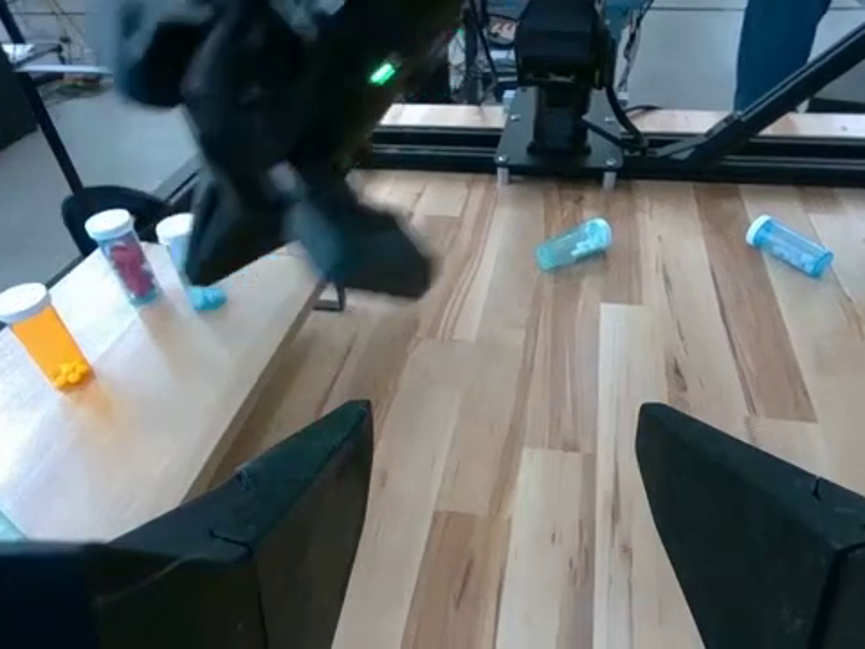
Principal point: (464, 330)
1. How far and in which direction is the blue bottle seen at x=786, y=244 from the gripper's fingertips? Give it as x, y, z in inches using camera axes x right, y down, z forward.
(9.8, -3.4, 14.0)
